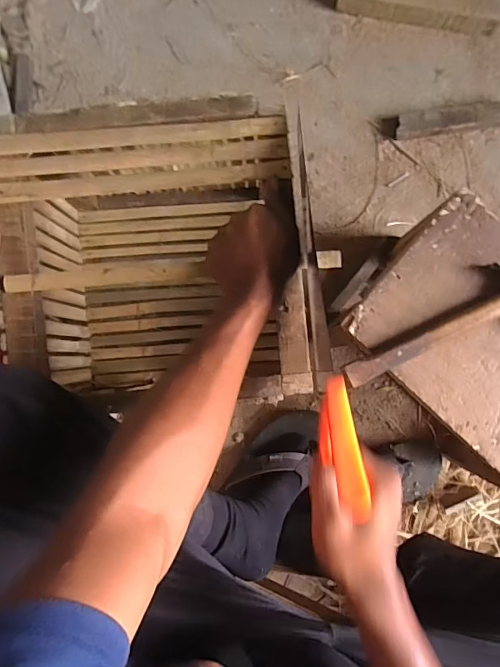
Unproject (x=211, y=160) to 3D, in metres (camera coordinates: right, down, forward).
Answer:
(-0.039, -0.178, 0.480)

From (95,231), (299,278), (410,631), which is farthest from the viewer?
(95,231)

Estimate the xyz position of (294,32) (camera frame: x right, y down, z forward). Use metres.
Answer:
(0.077, -0.491, 0.772)

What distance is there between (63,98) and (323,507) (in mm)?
767

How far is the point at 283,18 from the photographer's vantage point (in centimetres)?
77.4

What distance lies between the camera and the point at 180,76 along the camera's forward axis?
0.769m

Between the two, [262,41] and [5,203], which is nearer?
[5,203]

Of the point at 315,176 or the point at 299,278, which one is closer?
the point at 299,278

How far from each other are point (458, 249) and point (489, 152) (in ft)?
1.111

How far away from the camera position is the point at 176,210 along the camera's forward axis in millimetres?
713

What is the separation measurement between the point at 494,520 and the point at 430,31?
841 millimetres

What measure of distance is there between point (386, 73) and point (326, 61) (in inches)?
4.03

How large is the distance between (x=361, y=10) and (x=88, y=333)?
2.257ft

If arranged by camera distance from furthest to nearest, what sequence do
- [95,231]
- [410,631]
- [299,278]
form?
1. [95,231]
2. [299,278]
3. [410,631]

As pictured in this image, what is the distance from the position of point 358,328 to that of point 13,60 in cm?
70.3

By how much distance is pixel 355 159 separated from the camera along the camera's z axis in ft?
2.474

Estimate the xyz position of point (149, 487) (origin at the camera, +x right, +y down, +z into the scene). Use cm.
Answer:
(-6.2, 9.6, 26.5)

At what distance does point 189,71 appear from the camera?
30.28 inches

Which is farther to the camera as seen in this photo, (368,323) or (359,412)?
(359,412)

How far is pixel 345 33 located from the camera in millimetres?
768

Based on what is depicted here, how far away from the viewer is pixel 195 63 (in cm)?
76.9

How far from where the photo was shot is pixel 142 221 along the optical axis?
0.718 m

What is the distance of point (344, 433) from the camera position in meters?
0.325
